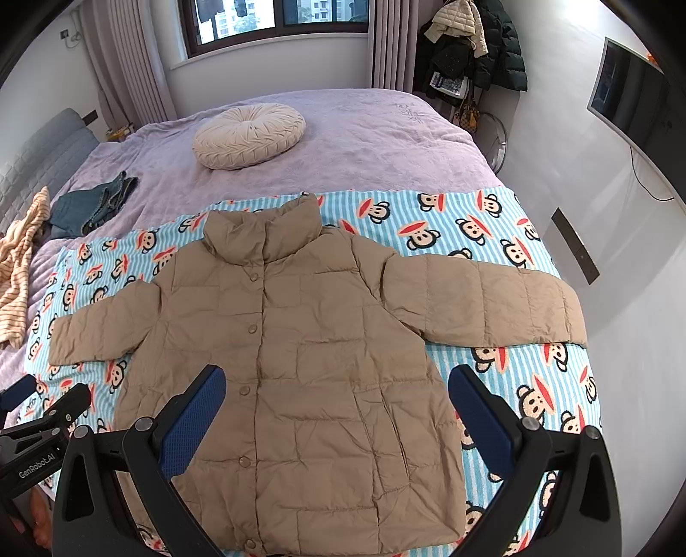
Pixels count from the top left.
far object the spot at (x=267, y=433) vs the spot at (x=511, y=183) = The spot at (x=511, y=183).
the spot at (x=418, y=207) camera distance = 55.1 cm.
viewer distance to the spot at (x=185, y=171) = 71.8 cm.
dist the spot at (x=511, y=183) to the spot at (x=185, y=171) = 176.1 cm.
